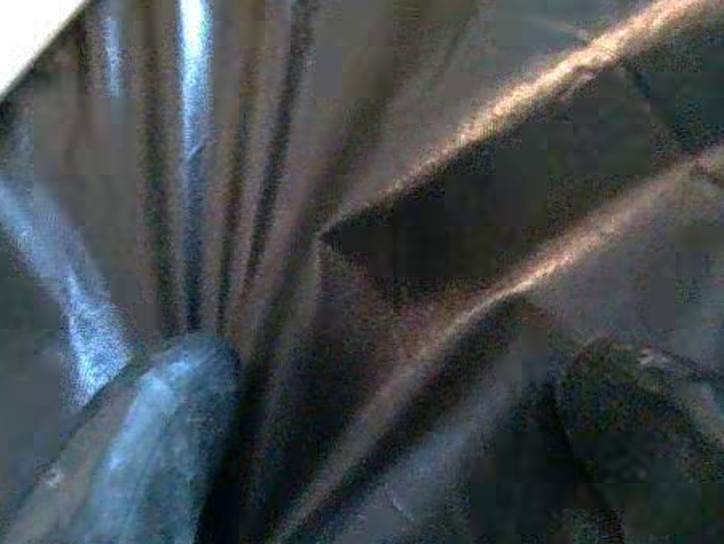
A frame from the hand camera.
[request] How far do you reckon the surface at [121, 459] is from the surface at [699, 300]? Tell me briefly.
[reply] The distance is about 9.1 cm.
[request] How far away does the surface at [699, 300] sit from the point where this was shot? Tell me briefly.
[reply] Maybe 10.7 cm.
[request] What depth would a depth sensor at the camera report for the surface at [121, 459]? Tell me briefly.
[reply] About 6.3 cm.
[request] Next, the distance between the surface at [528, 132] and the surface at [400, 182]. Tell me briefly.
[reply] Around 2.3 cm.
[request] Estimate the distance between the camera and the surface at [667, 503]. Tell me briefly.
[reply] Maybe 7.4 cm.
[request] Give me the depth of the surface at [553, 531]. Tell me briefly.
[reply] Depth: 9.5 cm.
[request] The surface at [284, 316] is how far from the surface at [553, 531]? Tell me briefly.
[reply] About 5.2 cm apart.
